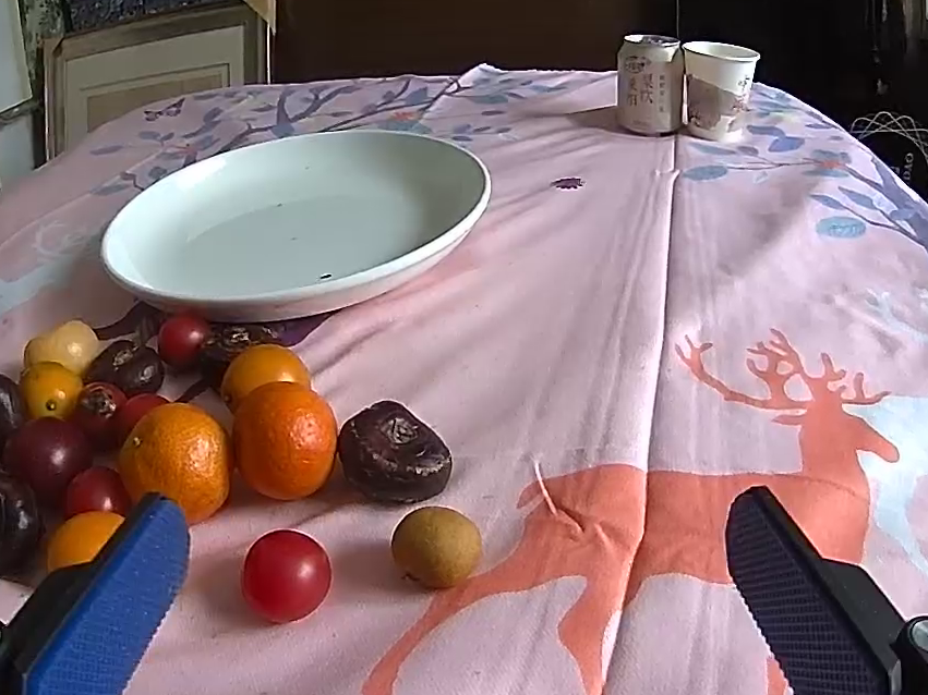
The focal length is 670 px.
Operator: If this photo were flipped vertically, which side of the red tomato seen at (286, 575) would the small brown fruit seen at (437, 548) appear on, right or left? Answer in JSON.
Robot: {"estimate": "right"}
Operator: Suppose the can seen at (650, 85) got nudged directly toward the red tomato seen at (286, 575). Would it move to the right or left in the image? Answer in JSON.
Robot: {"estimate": "left"}
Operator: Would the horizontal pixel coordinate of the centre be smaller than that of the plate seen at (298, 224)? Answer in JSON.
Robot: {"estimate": "no"}
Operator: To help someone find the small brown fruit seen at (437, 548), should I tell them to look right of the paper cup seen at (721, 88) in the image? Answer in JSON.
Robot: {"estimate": "no"}
